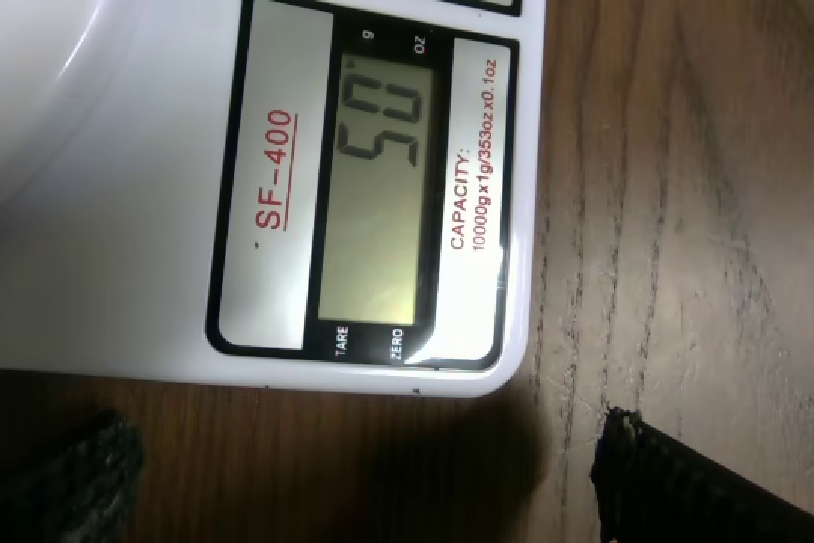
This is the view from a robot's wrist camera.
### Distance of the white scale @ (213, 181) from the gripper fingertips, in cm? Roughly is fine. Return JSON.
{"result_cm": 6}

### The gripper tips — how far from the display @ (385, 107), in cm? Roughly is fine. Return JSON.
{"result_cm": 7}

